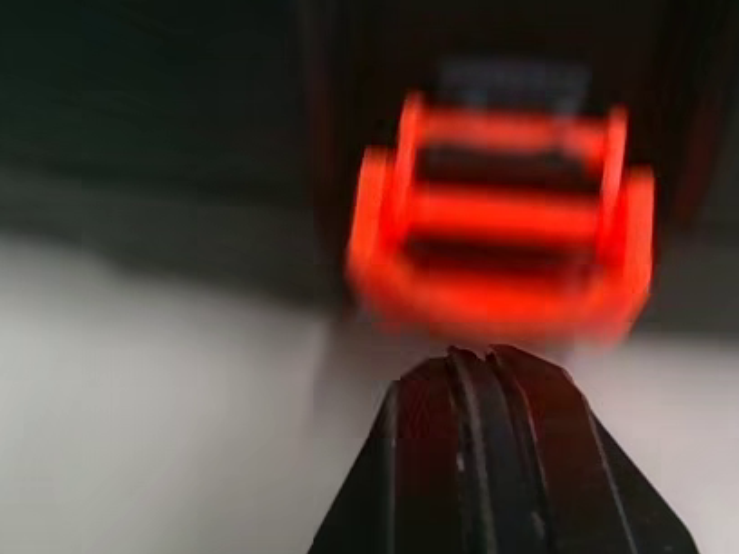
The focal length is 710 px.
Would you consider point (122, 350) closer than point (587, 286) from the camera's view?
No

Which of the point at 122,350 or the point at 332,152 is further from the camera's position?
the point at 122,350

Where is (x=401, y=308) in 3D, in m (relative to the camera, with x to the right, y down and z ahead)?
(0.003, 0.003, 0.068)

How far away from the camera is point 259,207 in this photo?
0.267 feet

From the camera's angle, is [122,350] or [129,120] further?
[122,350]

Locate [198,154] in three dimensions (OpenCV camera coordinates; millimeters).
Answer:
(-18, -13, 77)

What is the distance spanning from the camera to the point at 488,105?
0.073 m

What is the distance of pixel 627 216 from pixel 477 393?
24 millimetres

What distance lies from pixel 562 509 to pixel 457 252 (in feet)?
0.088

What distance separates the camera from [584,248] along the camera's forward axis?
2.66 inches

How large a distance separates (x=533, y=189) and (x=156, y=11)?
0.039 meters

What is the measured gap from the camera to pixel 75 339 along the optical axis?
10.8cm

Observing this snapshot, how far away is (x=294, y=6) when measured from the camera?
63 millimetres

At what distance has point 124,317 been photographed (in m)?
0.108

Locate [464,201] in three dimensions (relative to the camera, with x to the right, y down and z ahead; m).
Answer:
(0.009, -0.007, 0.069)

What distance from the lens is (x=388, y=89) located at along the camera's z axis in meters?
0.076

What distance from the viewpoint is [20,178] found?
0.088m

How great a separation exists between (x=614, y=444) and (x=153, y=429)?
6.3 centimetres

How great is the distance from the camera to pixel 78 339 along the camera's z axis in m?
0.108

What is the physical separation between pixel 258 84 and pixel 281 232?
21 millimetres

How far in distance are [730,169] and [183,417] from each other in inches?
2.99
